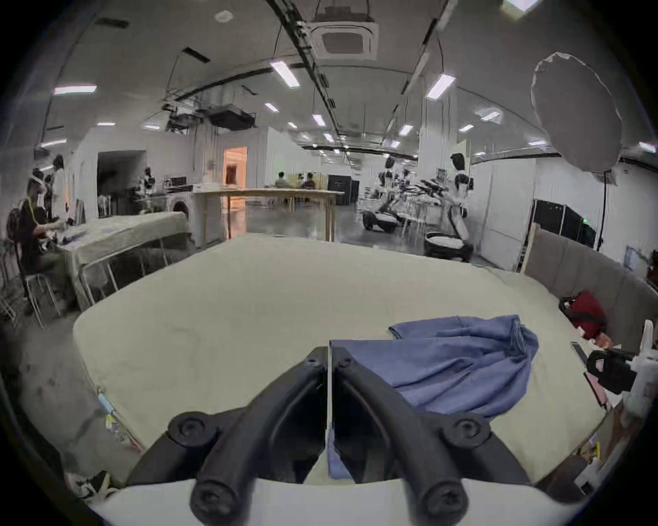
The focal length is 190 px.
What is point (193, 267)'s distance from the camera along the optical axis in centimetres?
68.8

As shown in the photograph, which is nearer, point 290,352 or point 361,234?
point 290,352

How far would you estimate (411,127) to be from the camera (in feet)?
17.995

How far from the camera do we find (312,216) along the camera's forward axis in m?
5.348

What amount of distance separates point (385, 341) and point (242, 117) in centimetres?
747.4

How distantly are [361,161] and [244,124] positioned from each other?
467.9 centimetres

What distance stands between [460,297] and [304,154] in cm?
810.7

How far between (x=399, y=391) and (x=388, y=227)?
12.298 feet

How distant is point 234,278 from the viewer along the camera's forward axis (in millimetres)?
629

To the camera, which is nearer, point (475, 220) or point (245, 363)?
point (245, 363)

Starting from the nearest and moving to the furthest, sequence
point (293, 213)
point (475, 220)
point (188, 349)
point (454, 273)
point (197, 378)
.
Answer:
1. point (197, 378)
2. point (188, 349)
3. point (454, 273)
4. point (475, 220)
5. point (293, 213)

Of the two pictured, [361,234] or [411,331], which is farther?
[361,234]

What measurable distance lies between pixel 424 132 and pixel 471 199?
3010 mm

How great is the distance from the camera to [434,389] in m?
0.258

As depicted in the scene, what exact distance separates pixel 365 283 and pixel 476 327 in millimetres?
394

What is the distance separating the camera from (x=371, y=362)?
335 mm

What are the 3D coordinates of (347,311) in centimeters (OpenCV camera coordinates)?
(4.8, 12.8, 50.8)

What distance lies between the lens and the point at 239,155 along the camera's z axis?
6.109m

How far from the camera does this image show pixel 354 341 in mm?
397

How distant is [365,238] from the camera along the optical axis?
132.70 inches

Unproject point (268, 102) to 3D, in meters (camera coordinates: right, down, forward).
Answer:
(-2.289, -6.125, 5.501)

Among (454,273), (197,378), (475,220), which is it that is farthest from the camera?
(475,220)

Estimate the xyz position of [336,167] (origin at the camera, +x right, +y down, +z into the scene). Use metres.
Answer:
(0.300, -3.860, 7.270)
